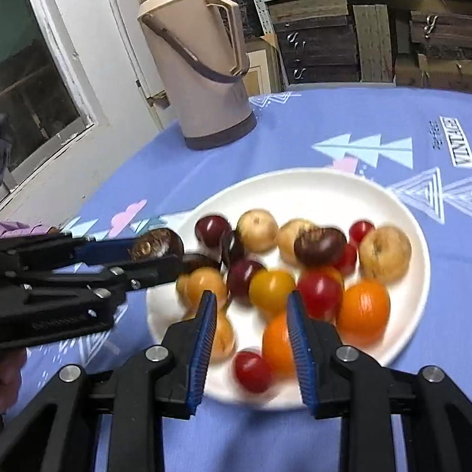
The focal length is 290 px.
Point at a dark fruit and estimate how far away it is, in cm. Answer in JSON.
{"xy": [211, 229], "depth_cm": 29.1}
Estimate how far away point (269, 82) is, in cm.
130.5
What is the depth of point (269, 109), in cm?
60.4
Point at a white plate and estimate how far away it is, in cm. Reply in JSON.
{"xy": [328, 197], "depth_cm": 31.4}
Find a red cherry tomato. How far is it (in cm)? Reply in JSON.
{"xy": [252, 371], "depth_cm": 16.6}
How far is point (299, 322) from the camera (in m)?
0.10
